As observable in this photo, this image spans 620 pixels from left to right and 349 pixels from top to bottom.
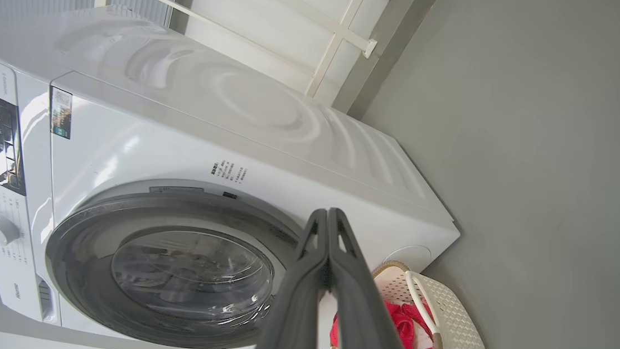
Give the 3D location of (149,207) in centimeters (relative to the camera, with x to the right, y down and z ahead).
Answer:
(-22.9, 4.7, 39.1)

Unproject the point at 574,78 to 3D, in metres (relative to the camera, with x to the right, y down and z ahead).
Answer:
(0.457, -0.167, 0.454)

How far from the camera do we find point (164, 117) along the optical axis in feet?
1.284

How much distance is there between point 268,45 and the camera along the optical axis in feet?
4.106

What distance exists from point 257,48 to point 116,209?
103.3 centimetres

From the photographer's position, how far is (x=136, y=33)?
59.1cm

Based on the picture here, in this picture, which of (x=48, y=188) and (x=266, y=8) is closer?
(x=48, y=188)

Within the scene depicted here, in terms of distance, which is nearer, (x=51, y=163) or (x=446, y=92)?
(x=51, y=163)

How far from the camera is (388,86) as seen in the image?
3.724 ft

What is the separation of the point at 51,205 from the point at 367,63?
3.769 feet

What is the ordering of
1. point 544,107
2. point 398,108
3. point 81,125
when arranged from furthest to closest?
point 398,108, point 544,107, point 81,125

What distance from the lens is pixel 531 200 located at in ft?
1.482

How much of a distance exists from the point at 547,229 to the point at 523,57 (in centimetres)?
37.6

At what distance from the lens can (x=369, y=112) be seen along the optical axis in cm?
122.5

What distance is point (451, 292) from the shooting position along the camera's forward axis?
0.499 m

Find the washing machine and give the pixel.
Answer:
(252, 106)

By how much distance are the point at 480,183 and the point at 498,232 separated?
11.6cm

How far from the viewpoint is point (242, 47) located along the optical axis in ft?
4.094
